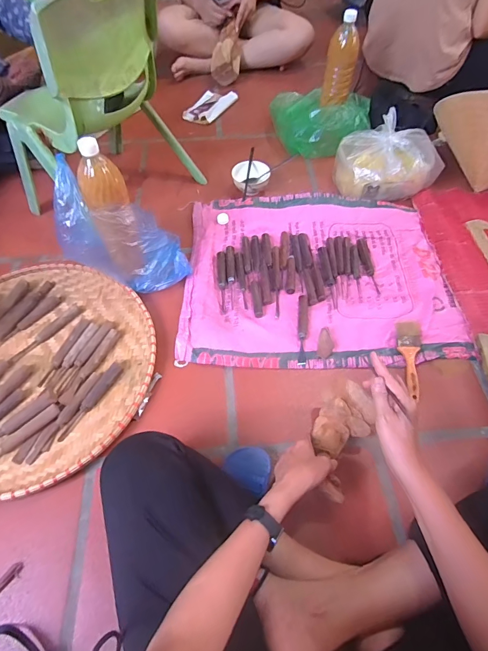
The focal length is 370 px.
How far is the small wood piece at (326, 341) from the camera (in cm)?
76.0
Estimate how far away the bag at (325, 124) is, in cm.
117.5
